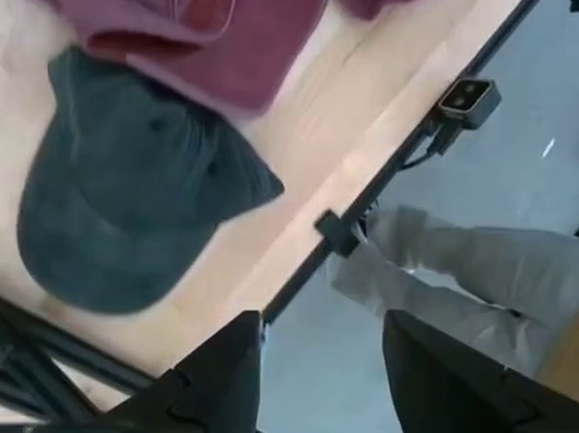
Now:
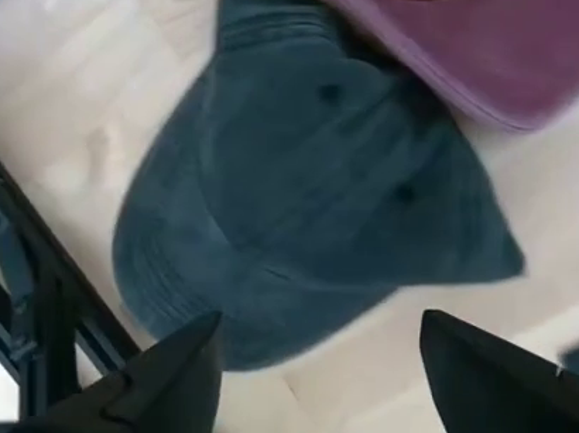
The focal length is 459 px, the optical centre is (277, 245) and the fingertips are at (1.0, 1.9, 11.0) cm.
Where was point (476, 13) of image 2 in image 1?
[215, 58]
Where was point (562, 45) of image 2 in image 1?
[263, 63]
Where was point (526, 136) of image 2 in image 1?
[260, 116]
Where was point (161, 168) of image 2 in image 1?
[48, 199]
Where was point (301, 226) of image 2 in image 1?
[166, 207]
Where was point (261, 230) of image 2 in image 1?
[143, 218]
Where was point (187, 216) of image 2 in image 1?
[84, 225]
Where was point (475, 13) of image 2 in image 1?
[214, 58]
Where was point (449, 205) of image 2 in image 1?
[238, 168]
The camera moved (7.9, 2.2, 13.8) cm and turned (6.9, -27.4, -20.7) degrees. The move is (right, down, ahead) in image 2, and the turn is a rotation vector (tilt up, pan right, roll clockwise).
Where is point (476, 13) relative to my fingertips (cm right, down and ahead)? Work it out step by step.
Same point in image 1: (215, 58)
Lens distortion: small
Without the rotation = (215, 58) rotated by (-6.9, 27.4, 20.7) degrees = (500, 138)
Parallax in y = 138 - 13 = 125 px
Pixels from centre = 138 - 245 = -107 px
Depth = (focal length * move down - pixels from centre * move ahead) / parallax = (459 * 2.2 - (-107) * 13.8) / 125 = (1009.8 - (-1476.6)) / 125 = 2486.4 / 125 = 19.9 cm
Right of the camera ≈ 8.7 cm
Down from the camera ≈ -10.2 cm
Offset = (right, down, depth) - fingertips = (8.7, -10.2, 19.9) - (1.0, 1.9, 11.0) = (7.7, -12.1, 8.9) cm
Would closing now pinch that exact spot? no
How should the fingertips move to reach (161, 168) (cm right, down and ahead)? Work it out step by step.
Same point in image 1: (48, 199)
Lens distortion: small
Without the rotation = (48, 199) rotated by (-6.9, 27.4, 20.7) degrees = (299, 224)
Parallax in x = 299 - 161 = 138 px
Pixels from centre = 299 - 277 = 22 px
Depth = (focal length * move right - pixels from centre * move ahead) / parallax = (459 * 7.9 - 22 * 13.8) / 138 = (3626.1 - 303.6) / 138 = 3322.5 / 138 = 24.1 cm
Right of the camera = (x - centre x) * depth / focal length = (161 - 277) * 24.1 / 459 = -6.1 cm
Down from the camera = (y - centre y) * depth / focal length = (168 - 245) * 24.1 / 459 = -4.0 cm
Offset = (right, down, depth) - fingertips = (-6.1, -4.0, 24.1) - (1.0, 1.9, 11.0) = (-7.1, -5.9, 13.1) cm
Would closing now pinch that exact spot? no
